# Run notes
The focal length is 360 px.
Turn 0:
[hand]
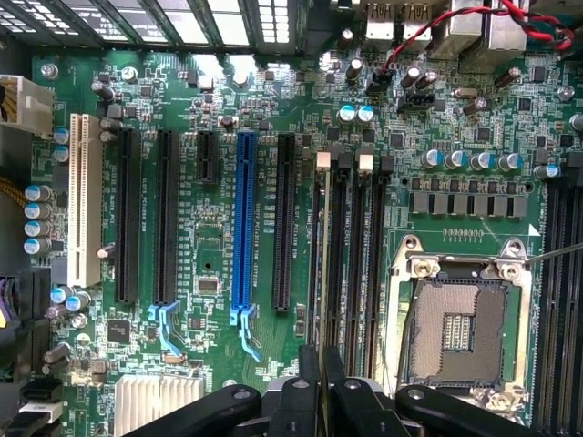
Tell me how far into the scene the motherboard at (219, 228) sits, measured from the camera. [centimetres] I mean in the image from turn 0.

19.1 centimeters.

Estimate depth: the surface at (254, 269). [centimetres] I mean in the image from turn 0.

19.2 centimeters.

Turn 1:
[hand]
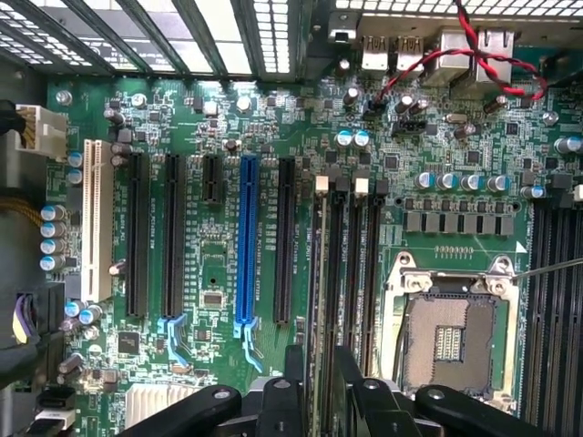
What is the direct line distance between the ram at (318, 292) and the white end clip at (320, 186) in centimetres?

6.1 centimeters.

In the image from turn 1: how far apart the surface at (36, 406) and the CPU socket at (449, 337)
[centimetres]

23.8 centimeters.

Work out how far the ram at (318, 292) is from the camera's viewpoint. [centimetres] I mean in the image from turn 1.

20.2 centimeters.

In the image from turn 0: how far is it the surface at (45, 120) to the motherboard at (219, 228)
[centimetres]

10.5 centimeters.

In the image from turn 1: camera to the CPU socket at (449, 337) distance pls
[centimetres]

20.2 centimeters.

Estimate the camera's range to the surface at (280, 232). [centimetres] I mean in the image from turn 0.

18.8 centimeters.

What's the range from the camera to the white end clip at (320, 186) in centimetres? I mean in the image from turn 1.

18.2 centimeters.

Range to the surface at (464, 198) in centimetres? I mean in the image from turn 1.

20.1 centimeters.

